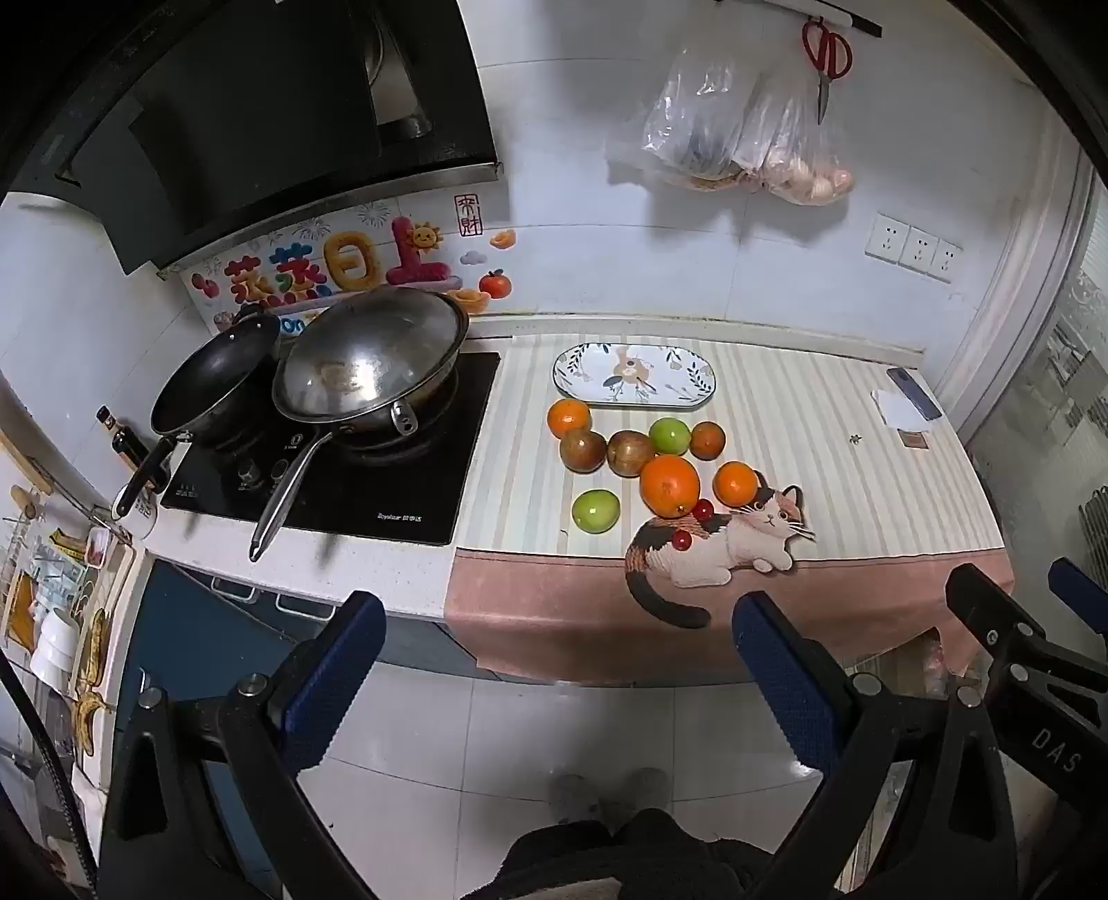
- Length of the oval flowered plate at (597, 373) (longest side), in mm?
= 281
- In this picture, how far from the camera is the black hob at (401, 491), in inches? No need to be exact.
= 23
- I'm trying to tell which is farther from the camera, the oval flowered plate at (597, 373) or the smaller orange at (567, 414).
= oval flowered plate
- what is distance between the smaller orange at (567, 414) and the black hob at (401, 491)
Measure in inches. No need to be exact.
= 10
